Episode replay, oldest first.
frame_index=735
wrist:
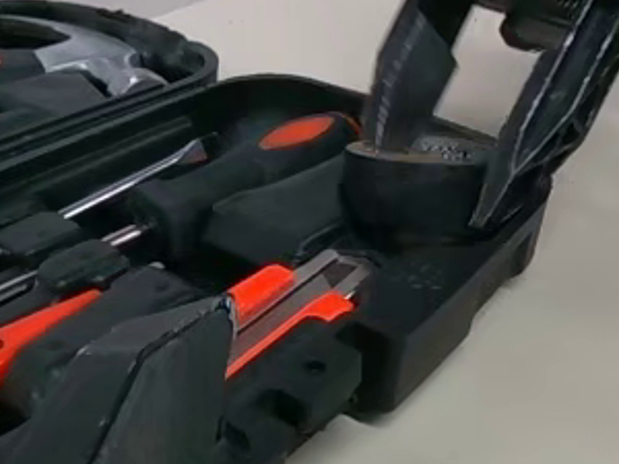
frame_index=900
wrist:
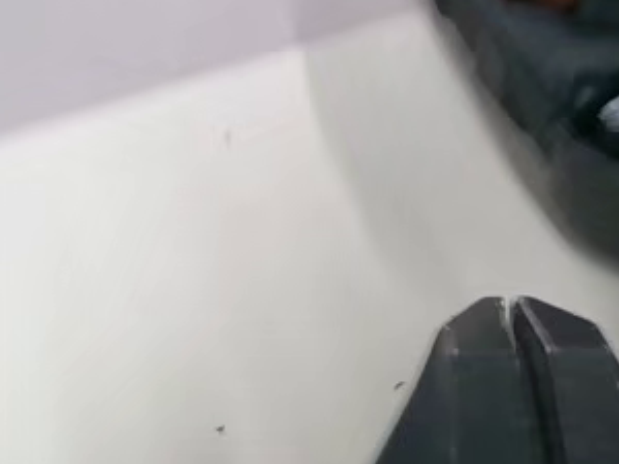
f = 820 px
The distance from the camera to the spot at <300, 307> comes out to 16.2 cm.
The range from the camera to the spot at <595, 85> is 16.6 cm.
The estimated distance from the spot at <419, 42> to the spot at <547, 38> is 4.9 cm.
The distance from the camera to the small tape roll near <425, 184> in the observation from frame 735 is 22.0 cm.
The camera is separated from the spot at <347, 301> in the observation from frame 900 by 16.2 cm.
